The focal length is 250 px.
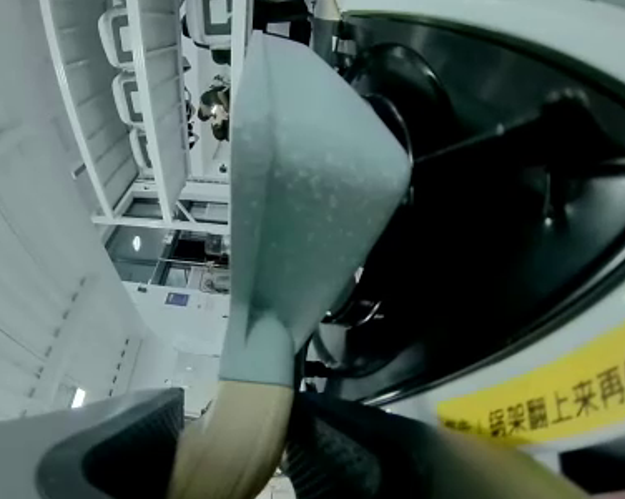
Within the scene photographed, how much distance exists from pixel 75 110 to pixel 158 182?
22.85 inches

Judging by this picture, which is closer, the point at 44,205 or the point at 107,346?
the point at 44,205

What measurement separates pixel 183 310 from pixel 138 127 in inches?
154.67

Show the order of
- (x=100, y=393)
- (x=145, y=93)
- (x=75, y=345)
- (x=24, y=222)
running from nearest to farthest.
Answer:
1. (x=145, y=93)
2. (x=24, y=222)
3. (x=75, y=345)
4. (x=100, y=393)

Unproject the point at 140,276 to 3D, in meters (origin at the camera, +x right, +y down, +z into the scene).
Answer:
(-3.652, 0.557, 4.502)

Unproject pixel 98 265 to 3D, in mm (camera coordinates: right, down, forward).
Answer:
(-2541, 152, 2300)

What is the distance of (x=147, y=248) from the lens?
16.061 ft

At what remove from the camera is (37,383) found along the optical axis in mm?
1227

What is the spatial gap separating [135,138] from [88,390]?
3.262m

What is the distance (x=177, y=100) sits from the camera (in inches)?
49.48

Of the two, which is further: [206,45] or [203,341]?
[203,341]

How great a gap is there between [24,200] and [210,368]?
11.390ft

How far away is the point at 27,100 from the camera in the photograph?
92.8cm

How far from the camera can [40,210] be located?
53.73 inches

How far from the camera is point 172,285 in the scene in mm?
4681

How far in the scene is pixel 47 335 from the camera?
1.454 metres

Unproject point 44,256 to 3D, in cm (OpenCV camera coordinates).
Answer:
(-240.2, 1.4, 144.5)

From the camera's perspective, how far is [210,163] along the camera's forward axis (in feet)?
17.583

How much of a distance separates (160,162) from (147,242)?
16.150ft

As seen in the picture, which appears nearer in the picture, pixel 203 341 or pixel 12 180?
pixel 12 180

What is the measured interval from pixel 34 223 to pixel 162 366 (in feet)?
10.229

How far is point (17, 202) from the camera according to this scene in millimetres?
1092

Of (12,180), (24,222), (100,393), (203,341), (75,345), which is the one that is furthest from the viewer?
(203,341)
